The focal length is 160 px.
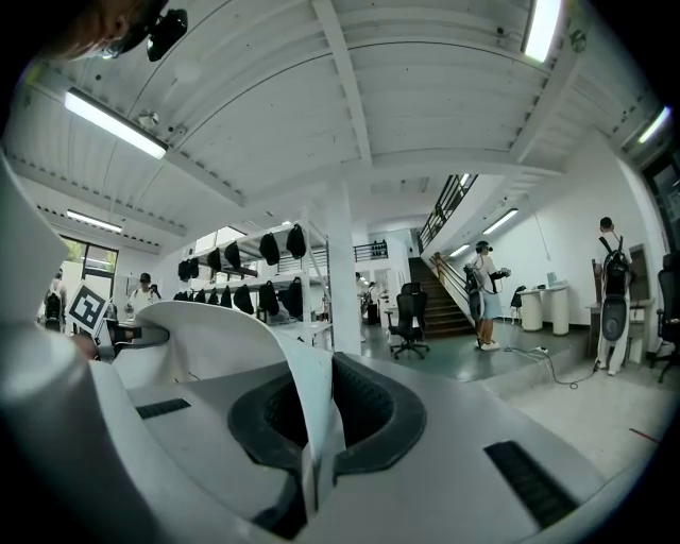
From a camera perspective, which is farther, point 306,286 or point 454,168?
point 454,168

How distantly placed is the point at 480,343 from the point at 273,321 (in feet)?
10.040

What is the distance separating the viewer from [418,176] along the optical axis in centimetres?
164.5

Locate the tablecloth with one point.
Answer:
[214, 328]

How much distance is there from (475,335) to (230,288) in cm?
405.8

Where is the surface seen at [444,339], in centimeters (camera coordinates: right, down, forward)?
(208.8, 126.8, 267.5)

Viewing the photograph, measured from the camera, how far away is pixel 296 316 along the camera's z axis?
1089 millimetres

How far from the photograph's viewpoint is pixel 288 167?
1745mm

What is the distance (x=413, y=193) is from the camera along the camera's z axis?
5.730 meters

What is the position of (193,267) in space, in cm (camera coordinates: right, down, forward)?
(-166.1, -8.3, 151.0)

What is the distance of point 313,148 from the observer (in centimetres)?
150.8

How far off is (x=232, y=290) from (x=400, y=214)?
6.287 metres

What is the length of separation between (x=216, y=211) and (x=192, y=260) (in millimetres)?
1303

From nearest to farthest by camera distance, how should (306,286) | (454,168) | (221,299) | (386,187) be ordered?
(306,286)
(221,299)
(454,168)
(386,187)

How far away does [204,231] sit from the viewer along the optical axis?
2458 millimetres

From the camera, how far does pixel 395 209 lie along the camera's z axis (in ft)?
19.486

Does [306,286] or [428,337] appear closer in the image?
[306,286]

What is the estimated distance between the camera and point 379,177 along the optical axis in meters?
1.701
